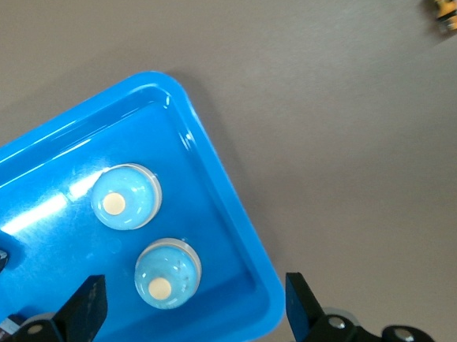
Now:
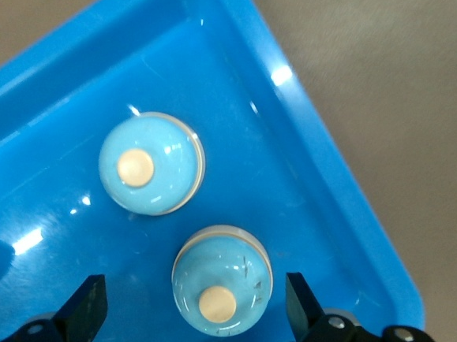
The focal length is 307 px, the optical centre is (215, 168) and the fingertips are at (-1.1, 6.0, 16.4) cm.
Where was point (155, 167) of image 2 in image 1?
[126, 203]
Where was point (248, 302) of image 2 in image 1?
[179, 289]
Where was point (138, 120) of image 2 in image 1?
[115, 173]
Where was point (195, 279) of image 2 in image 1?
[148, 272]
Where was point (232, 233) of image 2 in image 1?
[175, 244]
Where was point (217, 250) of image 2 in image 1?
[164, 255]
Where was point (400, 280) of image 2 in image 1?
[273, 281]
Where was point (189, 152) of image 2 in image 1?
[149, 191]
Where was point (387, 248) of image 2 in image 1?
[266, 261]
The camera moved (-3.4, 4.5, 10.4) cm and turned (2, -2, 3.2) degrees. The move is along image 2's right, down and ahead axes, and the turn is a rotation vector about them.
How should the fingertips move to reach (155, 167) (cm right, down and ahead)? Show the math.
Same point in image 1: (126, 203)
Lens distortion: small
Without the rotation = (126, 203) rotated by (-2, 2, -3.2) degrees = (139, 218)
Shift in y = 218 - 167 = 51 px
Pixels from centre = 218 - 168 = 50 px
Depth = (focal length * move down - pixels from centre * move ahead) / shift = (307 * 4.5 - 50 * 10.4) / 51 = (1381.5 - 520) / 51 = 861.5 / 51 = 16.9 cm
Right of the camera = (x - centre x) * depth / focal length = (155 - 215) * 16.9 / 307 = -3.3 cm
Down from the camera = (y - centre y) * depth / focal length = (167 - 168) * 16.9 / 307 = -0.1 cm
Offset = (right, down, depth) - fingertips = (-3.3, -0.1, 16.9) - (-1.1, 6.0, 16.4) = (-2.2, -6.1, 0.5) cm
Would closing now pinch that exact spot? no
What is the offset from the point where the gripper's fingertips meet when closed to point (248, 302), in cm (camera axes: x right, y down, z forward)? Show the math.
Same point in image 1: (179, 289)
Lens distortion: small
Without the rotation = (179, 289) rotated by (-2, 2, -3.2) degrees = (197, 303)
Shift in x = 197 - 248 = -51 px
Pixels from centre = 197 - 215 = -18 px
Depth = (focal length * move right - pixels from centre * move ahead) / shift = (307 * (-3.4) - (-18) * 10.4) / (-51) = (-1043.8 - (-187.2)) / (-51) = -856.6 / (-51) = 16.8 cm
Right of the camera = (x - centre x) * depth / focal length = (248 - 215) * 16.8 / 307 = 1.8 cm
Down from the camera = (y - centre y) * depth / focal length = (302 - 168) * 16.8 / 307 = 7.3 cm
Offset = (right, down, depth) - fingertips = (1.8, 7.3, 16.8) - (-1.1, 6.0, 16.4) = (2.9, 1.3, 0.4) cm
Would closing now pinch that exact spot? maybe
